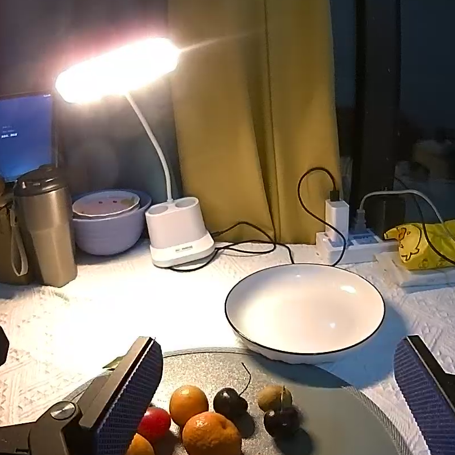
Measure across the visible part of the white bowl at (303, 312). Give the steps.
Real span ≈ 17.4 cm
Edge pixels: (226, 313), (383, 313)
Span in pixels = 383 - 226 = 157 px
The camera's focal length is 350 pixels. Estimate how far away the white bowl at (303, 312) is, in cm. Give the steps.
Depth = focal length · real span / span in pixels = 350 · 17.4 / 157 = 38.8 cm
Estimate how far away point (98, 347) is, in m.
0.34
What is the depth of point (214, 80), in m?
0.46
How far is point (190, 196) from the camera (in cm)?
57.8
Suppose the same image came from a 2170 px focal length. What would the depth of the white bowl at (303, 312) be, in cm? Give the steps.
Depth = focal length · real span / span in pixels = 2170 · 17.4 / 157 = 240.5 cm
